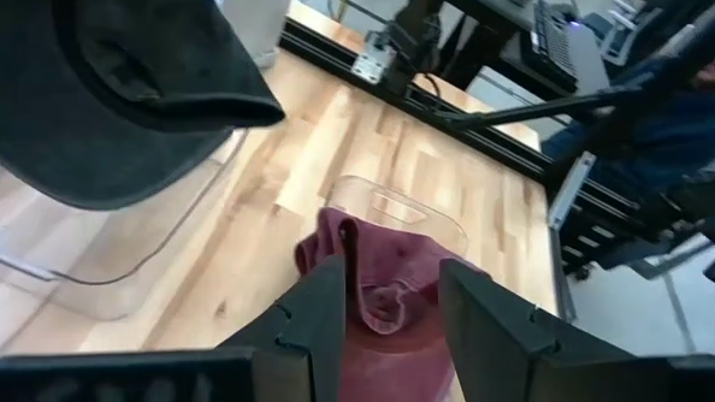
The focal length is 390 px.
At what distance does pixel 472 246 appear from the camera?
60.0 cm

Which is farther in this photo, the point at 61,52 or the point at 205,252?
the point at 205,252

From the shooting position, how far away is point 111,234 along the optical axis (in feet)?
1.330

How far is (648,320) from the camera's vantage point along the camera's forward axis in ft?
6.241

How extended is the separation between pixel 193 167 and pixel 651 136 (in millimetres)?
1302

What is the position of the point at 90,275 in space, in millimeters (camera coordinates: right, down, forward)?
(-258, 72, 375)

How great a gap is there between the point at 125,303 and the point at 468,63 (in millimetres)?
896

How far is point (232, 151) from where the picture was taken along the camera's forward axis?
0.531m

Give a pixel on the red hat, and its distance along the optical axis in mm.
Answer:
[383,288], 391 mm

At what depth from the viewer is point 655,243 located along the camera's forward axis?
78.8cm

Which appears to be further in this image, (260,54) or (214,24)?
(260,54)

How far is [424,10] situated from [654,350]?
2.026m

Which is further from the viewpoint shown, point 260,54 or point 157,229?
point 260,54

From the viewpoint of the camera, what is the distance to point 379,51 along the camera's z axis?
0.728 m

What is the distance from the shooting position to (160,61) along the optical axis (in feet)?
0.958

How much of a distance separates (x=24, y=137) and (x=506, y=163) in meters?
0.709

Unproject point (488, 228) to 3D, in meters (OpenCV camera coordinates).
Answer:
(0.216, 0.045, 0.639)

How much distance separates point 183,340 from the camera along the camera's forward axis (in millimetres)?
373
